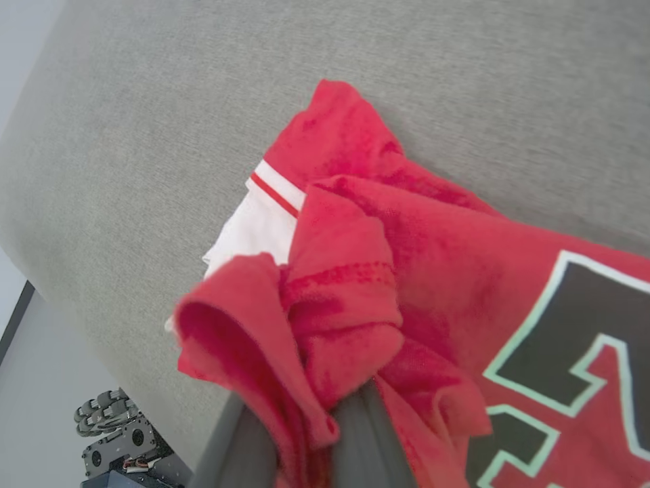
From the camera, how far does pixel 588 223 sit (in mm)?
148

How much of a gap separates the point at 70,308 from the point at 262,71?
0.956 feet

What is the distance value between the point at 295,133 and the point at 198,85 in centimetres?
15.7

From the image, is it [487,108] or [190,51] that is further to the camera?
[190,51]

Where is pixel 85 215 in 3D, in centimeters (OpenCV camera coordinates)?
(-23.6, -2.9, 31.3)

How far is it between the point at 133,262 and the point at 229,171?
119 millimetres

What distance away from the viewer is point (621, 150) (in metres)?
0.150

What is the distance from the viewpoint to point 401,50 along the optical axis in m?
0.204

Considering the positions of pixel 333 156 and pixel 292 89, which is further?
pixel 292 89

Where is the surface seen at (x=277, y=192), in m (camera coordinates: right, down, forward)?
(-0.023, -0.025, 0.160)

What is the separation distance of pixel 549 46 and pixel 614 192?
0.079 metres

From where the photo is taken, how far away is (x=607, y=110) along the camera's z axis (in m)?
0.156

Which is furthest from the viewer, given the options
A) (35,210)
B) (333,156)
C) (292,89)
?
(35,210)

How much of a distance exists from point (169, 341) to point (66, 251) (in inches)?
7.29

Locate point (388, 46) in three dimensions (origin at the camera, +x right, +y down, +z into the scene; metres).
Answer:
(0.037, -0.116, 0.208)

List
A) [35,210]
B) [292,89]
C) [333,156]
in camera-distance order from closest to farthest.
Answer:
[333,156]
[292,89]
[35,210]

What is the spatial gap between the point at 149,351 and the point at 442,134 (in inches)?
9.97

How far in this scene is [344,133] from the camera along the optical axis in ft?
0.513

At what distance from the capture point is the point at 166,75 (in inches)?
11.59

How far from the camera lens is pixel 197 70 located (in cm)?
27.6

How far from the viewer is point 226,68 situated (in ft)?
0.857

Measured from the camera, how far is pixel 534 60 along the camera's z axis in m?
0.173

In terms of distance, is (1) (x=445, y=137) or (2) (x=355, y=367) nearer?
(2) (x=355, y=367)
